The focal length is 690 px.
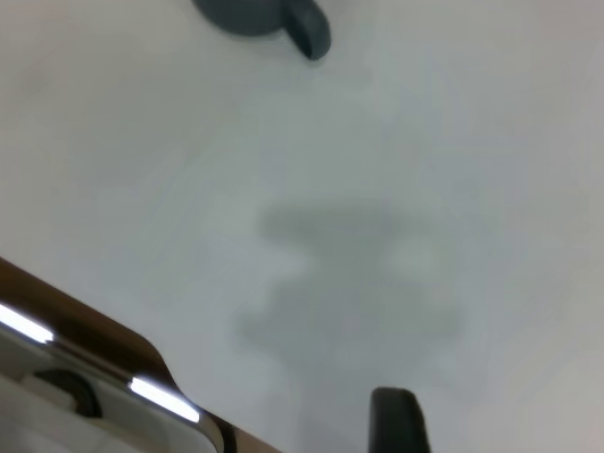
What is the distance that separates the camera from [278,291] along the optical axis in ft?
1.705

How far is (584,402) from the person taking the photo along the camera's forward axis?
53.6 cm

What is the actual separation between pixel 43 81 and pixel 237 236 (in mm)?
180

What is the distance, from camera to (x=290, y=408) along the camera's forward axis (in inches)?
20.51

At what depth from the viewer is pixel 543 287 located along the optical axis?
0.533 metres

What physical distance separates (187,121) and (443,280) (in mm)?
226

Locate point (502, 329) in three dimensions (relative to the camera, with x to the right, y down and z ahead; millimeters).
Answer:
(152, 78, 531)

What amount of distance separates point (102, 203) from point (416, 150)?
0.237 meters

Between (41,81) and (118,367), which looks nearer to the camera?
(41,81)

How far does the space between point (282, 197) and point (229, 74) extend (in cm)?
9.9

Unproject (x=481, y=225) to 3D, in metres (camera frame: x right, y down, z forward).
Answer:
(0.136, 0.000, 0.529)

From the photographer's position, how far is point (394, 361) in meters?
0.526

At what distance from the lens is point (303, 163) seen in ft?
1.704

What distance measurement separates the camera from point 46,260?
0.508m

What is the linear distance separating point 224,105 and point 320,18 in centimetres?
10.2

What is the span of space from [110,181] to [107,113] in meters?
0.050

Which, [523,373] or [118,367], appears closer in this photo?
[523,373]

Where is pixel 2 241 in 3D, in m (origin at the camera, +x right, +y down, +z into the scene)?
(-0.220, 0.011, 0.506)

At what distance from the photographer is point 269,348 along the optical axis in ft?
1.705

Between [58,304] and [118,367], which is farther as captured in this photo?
[118,367]

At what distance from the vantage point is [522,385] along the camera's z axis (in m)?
0.532
